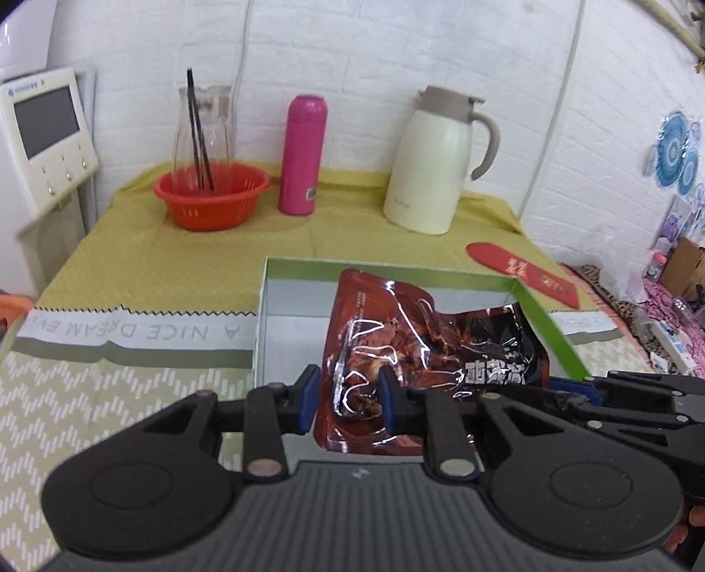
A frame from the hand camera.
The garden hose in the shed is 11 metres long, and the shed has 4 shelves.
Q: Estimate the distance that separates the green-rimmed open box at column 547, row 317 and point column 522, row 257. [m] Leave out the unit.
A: 0.327
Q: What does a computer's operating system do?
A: It manages the computer's hardware and lets other programs run.
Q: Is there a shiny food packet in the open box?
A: Yes, a shiny packet is in the open box.
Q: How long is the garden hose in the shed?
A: 11 metres
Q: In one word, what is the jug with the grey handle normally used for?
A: Pouring
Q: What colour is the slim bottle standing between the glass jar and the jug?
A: Bright pink
